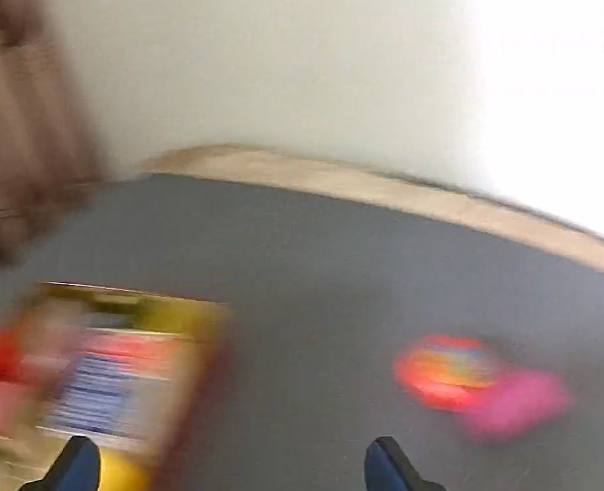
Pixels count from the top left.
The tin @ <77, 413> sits 19 centimeters from the camera.
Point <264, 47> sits 49 centimeters from the camera.
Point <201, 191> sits 49 centimeters from the camera.
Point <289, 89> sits 51 centimeters from the camera.
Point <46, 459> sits 17 centimeters from the camera.
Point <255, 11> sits 46 centimeters from the camera.
